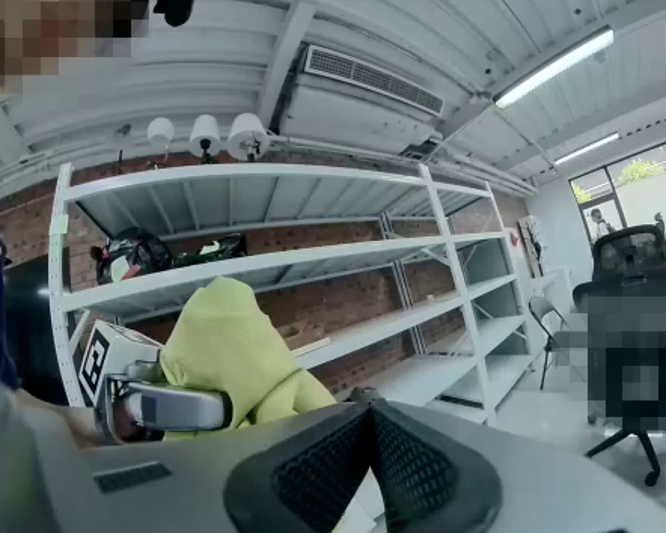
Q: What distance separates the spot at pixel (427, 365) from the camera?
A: About 1.42 metres from the camera.
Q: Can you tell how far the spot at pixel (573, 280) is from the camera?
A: Somewhere near 3.19 metres.
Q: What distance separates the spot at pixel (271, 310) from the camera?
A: About 1.44 metres.
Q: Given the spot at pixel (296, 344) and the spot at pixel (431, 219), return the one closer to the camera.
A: It looks like the spot at pixel (296, 344) is nearer.
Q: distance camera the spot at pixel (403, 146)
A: I'd estimate 2.07 metres.
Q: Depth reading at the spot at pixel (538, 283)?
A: It's 2.43 metres away.
